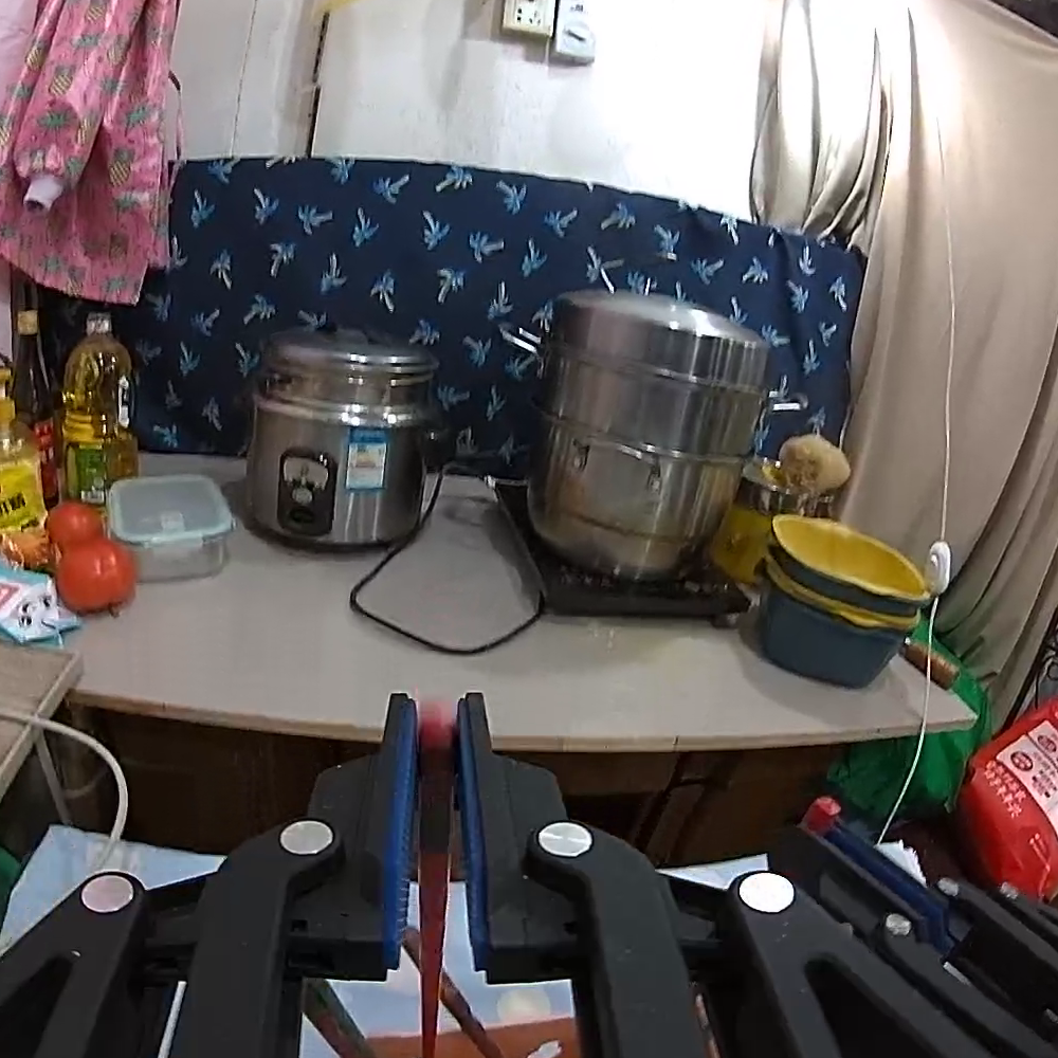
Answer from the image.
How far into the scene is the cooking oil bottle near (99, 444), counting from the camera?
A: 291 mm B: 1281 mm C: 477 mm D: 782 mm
D
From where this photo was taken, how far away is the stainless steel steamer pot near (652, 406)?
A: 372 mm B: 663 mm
B
